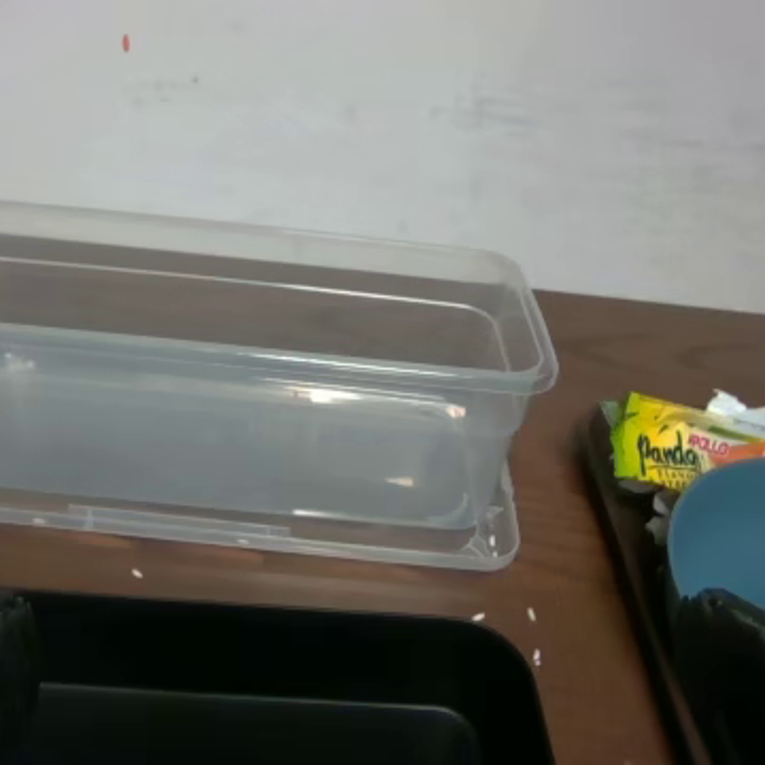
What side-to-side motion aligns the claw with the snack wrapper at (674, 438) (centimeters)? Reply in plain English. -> To line the gripper up with the snack wrapper at (674, 438), it needs to move 16 cm right.
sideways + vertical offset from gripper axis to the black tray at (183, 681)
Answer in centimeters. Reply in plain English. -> To center the black tray at (183, 681) on the tool axis, the gripper moves 6 cm left and 14 cm down.
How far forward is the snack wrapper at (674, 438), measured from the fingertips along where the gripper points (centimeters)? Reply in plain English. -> The approach-axis offset between the TCP and the snack wrapper at (674, 438) is 23 cm.
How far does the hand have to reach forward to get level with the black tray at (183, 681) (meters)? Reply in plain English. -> Measured along the approach axis, the fingertips are short of the black tray at (183, 681) by 0.11 m.
